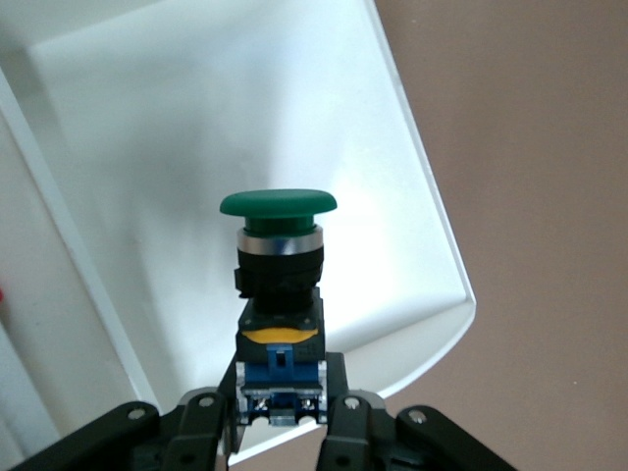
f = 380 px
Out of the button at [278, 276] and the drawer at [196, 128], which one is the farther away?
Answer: drawer
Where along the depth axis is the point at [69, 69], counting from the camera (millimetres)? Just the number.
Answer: 231
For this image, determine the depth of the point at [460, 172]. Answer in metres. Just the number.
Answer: 0.328
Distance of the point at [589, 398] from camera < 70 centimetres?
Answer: Yep
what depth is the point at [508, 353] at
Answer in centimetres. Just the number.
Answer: 35.3
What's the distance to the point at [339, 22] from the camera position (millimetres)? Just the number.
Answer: 244
